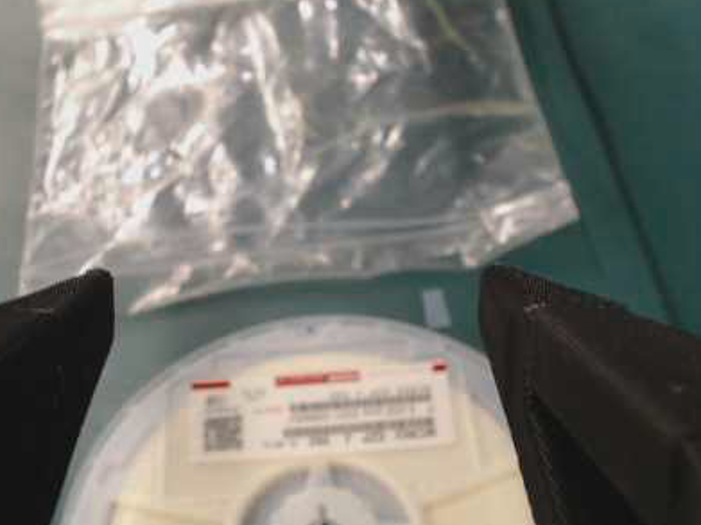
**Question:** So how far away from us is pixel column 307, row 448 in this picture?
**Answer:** 41.1 centimeters.

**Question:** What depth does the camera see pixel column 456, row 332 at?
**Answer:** 44.4 centimeters.

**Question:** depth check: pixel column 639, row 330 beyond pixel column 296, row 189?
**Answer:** No.

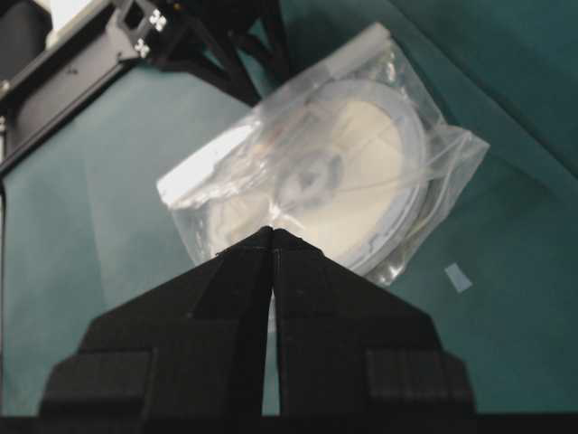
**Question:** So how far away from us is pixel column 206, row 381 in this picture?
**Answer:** 8.3 centimeters.

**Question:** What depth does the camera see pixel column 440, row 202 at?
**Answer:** 35.7 centimeters.

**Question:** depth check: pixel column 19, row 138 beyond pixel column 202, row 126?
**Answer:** Yes.

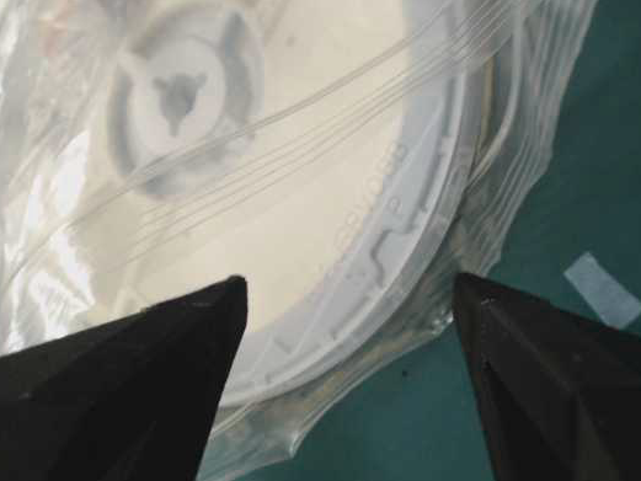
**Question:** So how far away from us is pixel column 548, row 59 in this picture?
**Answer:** 18.5 centimeters.

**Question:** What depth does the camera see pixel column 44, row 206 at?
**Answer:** 26.9 centimeters.

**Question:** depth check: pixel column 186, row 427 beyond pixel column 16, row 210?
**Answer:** No.

